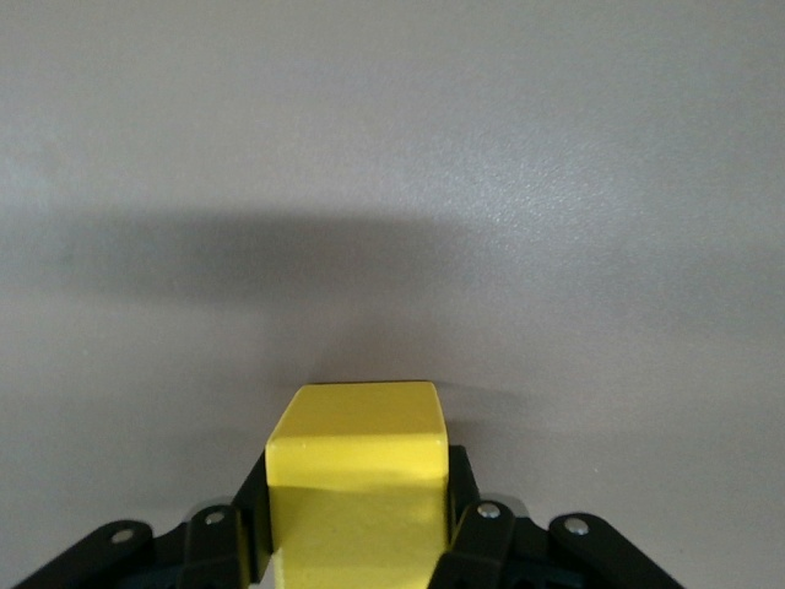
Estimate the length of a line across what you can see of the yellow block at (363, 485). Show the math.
Actual size ≈ 4.7 cm
Opposite edges: (269, 485), (445, 485)
Size in the image = 445 − 269 = 176 px
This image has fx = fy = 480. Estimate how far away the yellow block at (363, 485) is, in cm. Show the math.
Distance = focal length × actual size / size in the image = 480 × 4.7 / 176 = 12.8 cm
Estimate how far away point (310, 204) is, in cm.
16.1
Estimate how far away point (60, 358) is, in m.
0.17
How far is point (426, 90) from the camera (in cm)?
15.5
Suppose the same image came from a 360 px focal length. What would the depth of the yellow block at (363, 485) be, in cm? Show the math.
Distance = focal length × actual size / size in the image = 360 × 4.7 / 176 = 9.6 cm
